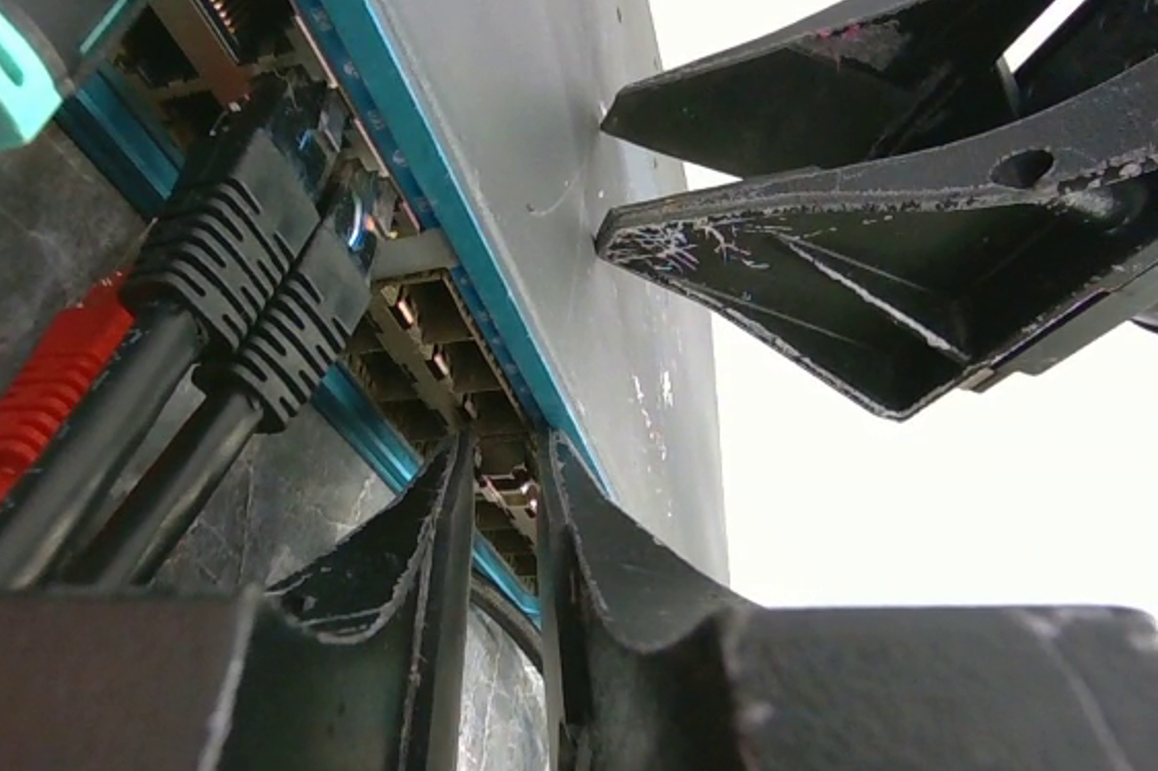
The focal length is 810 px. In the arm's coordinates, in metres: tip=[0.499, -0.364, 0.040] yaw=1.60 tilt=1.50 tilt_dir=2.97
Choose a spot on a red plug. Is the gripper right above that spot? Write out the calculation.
Red plug: pixel (85, 334)
Spot straight below the gripper: (502, 449)
Error right in the image ≈ -0.076 m
Error up in the image ≈ -0.011 m, ignoring height (the point only appears above the landing spot because of the viewpoint)
Image right, in the arm's axes = (cos(yaw), sin(yaw)) = (cos(1.60), sin(1.60)) = (-0.029, 1.000)
Image up, in the arm's axes = (-sin(yaw), cos(yaw)) = (-1.000, -0.029)
Move = error right × image right + error up × image up = -0.076 × (-0.029, 1.000) + (-0.011) × (-1.000, -0.029) = (0.013, -0.076) m
New position = tip + move = (0.499, -0.364) + (0.013, -0.076) = (0.512, -0.440) m
Length of the move = √(0.013² + (-0.076)²) = 0.077 m
Lined up (within 0.02 m)? 0.077 ≥ 0.02, so no
